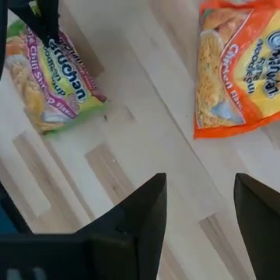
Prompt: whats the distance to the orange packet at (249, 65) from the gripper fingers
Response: 174mm

